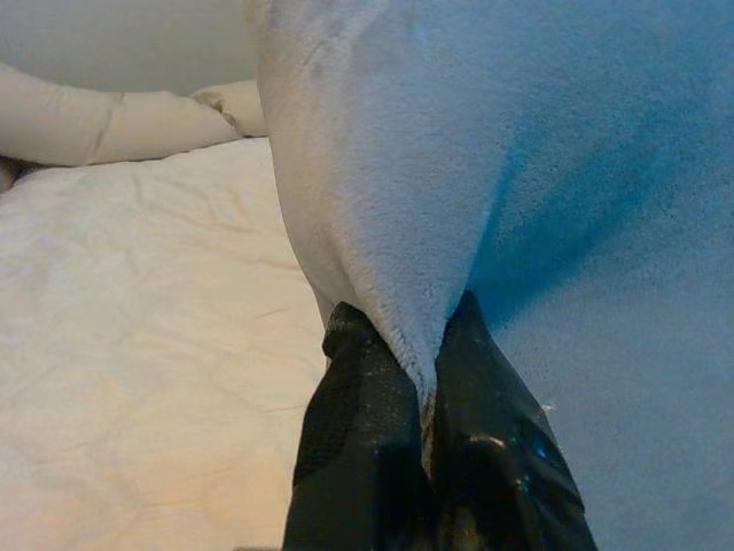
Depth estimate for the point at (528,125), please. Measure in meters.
Around 0.084 meters

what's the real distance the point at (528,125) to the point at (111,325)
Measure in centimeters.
Around 53.2 centimeters

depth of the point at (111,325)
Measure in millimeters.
Around 505 millimeters

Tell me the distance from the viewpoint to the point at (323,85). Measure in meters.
Around 0.086 meters

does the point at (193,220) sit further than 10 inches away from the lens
Yes

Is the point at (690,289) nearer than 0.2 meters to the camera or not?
Yes

